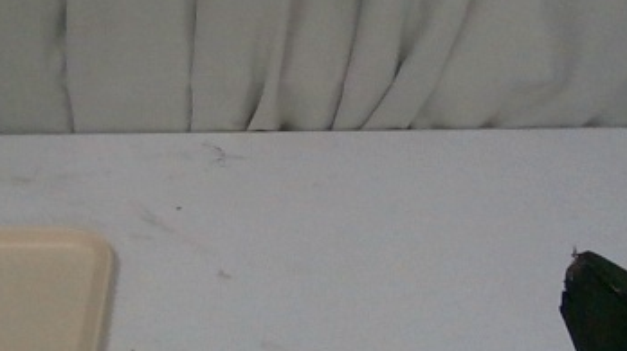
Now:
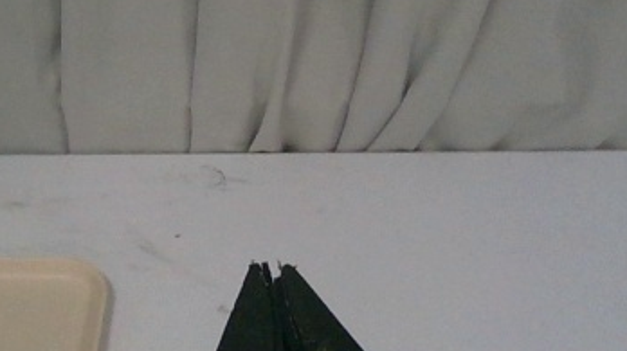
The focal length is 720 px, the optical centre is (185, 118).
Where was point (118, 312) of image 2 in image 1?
[122, 277]
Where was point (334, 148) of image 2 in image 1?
[329, 126]
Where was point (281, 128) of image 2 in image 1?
[278, 107]
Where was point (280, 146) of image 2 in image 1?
[277, 125]
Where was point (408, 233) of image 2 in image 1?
[400, 204]
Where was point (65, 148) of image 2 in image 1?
[70, 127]
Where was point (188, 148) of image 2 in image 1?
[188, 127]
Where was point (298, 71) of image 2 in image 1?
[293, 51]
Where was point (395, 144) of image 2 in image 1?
[389, 122]
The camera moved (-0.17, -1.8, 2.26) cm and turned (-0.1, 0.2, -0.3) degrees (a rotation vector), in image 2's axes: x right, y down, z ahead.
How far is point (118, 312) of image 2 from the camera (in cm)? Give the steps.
Same point in image 1: (122, 277)
Lens distortion: small
Without the rotation = (122, 277) rotated by (0.1, -0.2, 0.3) degrees = (119, 275)
Shift in y = 275 - 312 = -37 px
Pixels from centre = 275 - 118 = 157 px
Depth = (focal length * move down - pixels from centre * move ahead) / shift = (720 * (-1.8) - 157 * 2.26) / (-37) = (-1296 - 354.82) / (-37) = -1650.82 / (-37) = 44.6 cm
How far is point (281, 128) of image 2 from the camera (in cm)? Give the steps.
Same point in image 1: (278, 107)
Lens distortion: small
Without the rotation = (278, 107) rotated by (0.1, -0.2, 0.3) degrees = (276, 106)
Shift in y = 106 - 128 = -22 px
Pixels from centre = 106 - 118 = -12 px
Depth = (focal length * move down - pixels from centre * move ahead) / shift = (720 * (-1.8) - (-12) * 2.26) / (-22) = (-1296 - (-27.12)) / (-22) = -1268.88 / (-22) = 57.7 cm
